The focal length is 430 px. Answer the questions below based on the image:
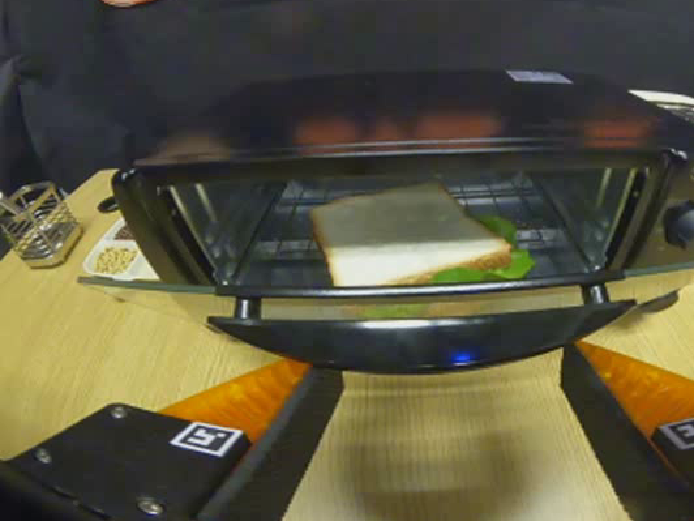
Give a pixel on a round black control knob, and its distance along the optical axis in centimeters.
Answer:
(690,226), 18.6 centimeters

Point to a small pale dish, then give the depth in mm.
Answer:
(115, 253), 472 mm

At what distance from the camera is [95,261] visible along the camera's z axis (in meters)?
0.459

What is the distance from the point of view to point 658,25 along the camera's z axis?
1.350 feet

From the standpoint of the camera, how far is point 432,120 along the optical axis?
227 mm

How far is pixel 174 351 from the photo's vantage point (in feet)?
1.144

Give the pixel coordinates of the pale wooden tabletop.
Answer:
(35, 359)

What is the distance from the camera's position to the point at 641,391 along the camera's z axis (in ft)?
0.303

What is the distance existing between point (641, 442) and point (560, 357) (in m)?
0.240

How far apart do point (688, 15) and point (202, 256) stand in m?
0.734

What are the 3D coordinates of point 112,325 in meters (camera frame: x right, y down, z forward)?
(-0.240, 0.081, 0.380)

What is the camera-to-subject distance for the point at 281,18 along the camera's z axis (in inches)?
19.89

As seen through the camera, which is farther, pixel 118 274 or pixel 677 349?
pixel 118 274

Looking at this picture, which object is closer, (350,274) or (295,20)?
(350,274)

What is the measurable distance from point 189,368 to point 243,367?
0.049 metres

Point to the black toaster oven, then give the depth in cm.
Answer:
(438, 152), 19.3 cm

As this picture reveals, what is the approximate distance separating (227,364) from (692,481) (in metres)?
0.329

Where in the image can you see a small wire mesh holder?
(38,222)

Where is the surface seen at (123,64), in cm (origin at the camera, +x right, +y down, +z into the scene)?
(-40.6, -34.7, 58.1)

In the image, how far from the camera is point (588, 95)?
0.249m

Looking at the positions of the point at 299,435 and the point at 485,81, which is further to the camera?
the point at 485,81

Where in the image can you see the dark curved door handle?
(420, 334)

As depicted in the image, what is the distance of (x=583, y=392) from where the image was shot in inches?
4.55
